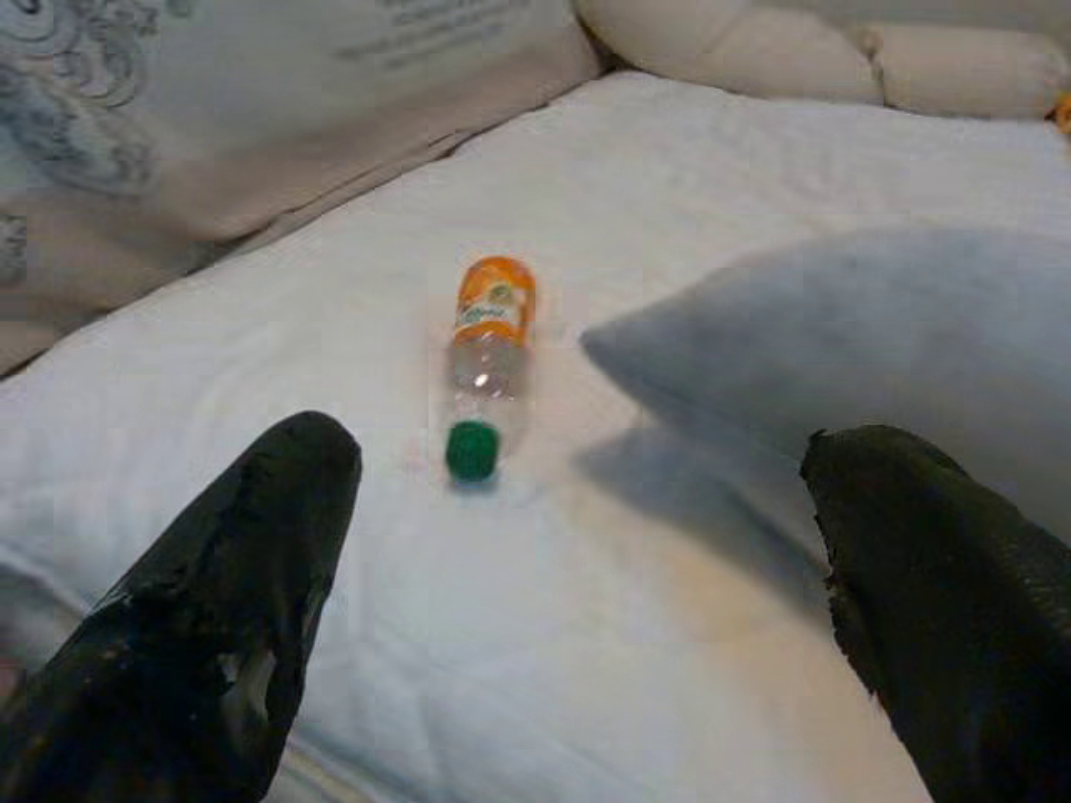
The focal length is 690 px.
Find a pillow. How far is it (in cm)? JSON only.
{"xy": [931, 333], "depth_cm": 26.8}
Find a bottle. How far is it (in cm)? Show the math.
Pixel: (496, 300)
Edge pixels: (451, 366), (525, 372)
Span in pixels = sqrt((525 - 451)^2 + (372 - 366)^2) = 74 px
Actual span ≈ 4.9 cm
Depth = focal length * actual span / span in pixels = 690 * 4.9 / 74 = 45.7 cm
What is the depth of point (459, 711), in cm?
31.4
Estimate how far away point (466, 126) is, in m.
0.875
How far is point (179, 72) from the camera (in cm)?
56.4
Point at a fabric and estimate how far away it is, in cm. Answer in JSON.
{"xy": [589, 628], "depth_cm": 33.1}
